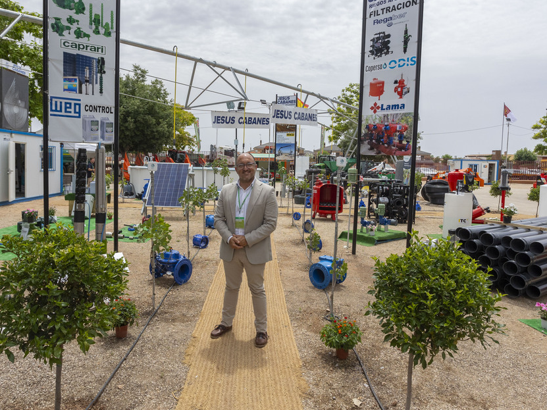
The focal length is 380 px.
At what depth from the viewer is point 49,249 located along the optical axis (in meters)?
2.31

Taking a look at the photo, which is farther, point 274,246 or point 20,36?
point 20,36

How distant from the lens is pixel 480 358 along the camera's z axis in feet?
13.2

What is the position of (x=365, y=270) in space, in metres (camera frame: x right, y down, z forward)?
(1.68, 1.19, 7.18)

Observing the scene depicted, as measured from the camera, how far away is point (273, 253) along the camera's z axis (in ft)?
27.4

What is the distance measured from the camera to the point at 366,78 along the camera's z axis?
23.5 feet

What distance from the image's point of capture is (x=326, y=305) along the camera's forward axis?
534cm

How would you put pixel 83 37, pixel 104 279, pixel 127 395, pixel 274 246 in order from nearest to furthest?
pixel 104 279 < pixel 127 395 < pixel 83 37 < pixel 274 246

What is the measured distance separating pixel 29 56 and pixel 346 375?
25.9 metres

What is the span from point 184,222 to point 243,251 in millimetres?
8501

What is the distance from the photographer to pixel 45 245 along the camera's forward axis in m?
2.34

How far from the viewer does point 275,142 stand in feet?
54.4

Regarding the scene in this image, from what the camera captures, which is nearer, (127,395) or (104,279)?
(104,279)

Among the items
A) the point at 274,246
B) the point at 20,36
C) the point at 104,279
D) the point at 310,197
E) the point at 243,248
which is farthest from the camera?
the point at 20,36

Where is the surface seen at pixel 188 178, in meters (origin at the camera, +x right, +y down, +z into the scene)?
(-2.76, -0.87, 12.10)

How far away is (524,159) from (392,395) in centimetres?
7222

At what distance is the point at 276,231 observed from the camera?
10.8 metres

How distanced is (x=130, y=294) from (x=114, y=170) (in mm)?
1765

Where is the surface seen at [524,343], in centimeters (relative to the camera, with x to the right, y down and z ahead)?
(275, 151, 446)

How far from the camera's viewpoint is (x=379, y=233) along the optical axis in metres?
10.5

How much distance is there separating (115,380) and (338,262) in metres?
3.54

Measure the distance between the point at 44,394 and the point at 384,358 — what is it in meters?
3.01

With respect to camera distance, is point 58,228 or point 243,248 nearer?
point 58,228
